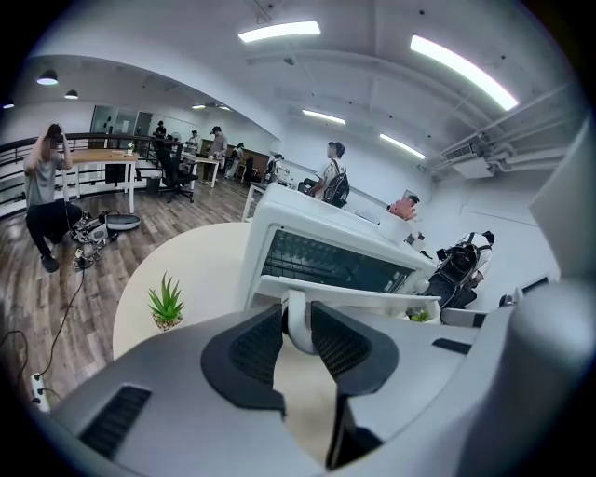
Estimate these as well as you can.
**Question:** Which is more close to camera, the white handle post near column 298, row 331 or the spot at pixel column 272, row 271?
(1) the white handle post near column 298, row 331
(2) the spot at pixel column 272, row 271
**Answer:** (1)

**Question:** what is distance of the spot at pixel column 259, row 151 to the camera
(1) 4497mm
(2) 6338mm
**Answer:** (1)

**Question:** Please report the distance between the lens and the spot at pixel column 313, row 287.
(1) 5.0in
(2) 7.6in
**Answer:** (1)

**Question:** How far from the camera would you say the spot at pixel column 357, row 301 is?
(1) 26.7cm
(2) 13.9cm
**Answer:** (2)

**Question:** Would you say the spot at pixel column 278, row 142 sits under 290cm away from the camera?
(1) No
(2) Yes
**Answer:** (1)

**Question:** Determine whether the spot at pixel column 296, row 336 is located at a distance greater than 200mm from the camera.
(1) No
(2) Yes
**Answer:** (1)

